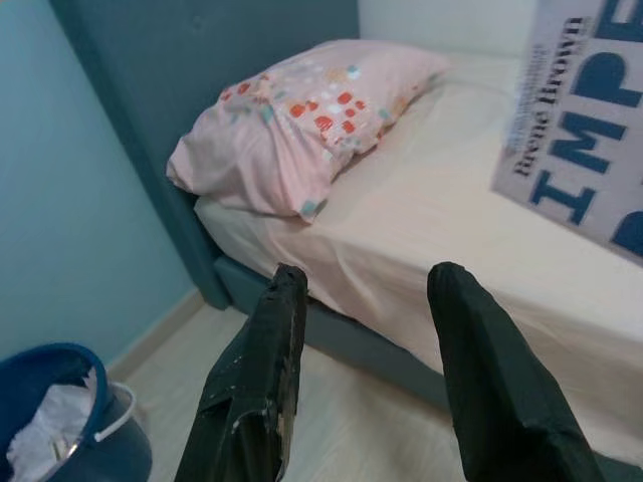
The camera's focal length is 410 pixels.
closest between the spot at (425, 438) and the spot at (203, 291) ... The spot at (425, 438)
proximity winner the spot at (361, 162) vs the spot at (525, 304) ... The spot at (525, 304)
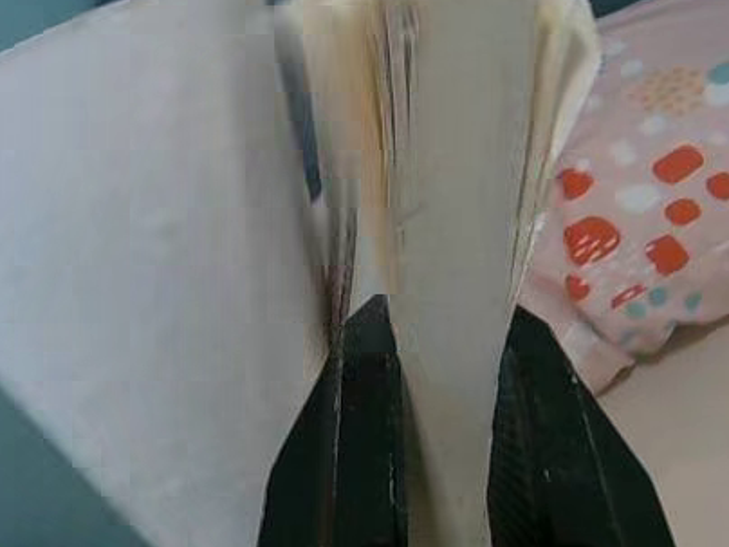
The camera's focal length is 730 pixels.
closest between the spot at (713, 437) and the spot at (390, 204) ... The spot at (390, 204)
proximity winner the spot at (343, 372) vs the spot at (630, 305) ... The spot at (343, 372)
